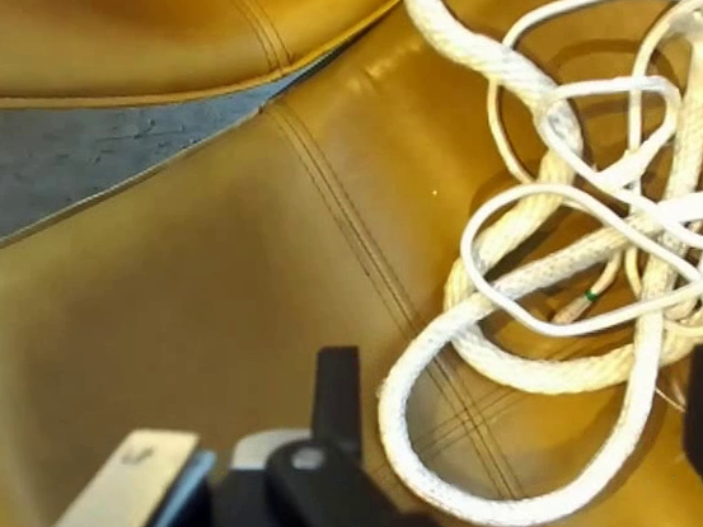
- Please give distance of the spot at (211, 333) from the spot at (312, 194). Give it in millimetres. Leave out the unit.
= 108
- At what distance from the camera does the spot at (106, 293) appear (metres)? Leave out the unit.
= 0.42
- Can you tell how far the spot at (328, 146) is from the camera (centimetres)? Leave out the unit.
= 52
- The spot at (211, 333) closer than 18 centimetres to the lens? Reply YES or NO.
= NO
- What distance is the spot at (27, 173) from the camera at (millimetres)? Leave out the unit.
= 730
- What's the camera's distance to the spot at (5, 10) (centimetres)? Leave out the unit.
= 43
